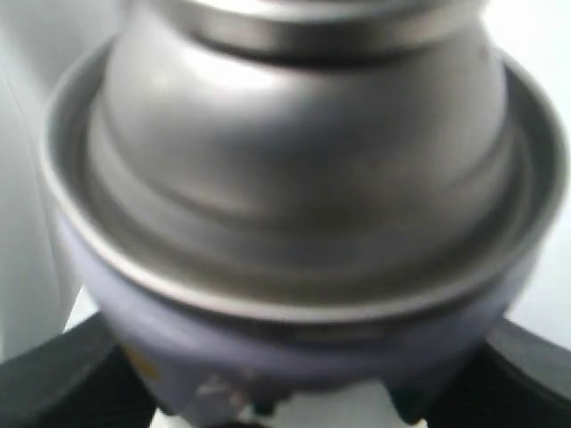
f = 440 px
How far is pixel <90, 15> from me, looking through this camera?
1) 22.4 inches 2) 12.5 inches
1
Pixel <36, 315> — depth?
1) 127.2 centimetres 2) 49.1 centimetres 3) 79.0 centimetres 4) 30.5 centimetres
3
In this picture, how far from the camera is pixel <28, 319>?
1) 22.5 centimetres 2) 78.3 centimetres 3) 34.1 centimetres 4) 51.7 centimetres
2
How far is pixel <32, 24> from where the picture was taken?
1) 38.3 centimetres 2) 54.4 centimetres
2
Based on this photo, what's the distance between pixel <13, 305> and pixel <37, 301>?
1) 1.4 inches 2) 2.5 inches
1
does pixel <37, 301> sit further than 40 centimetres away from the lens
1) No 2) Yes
2
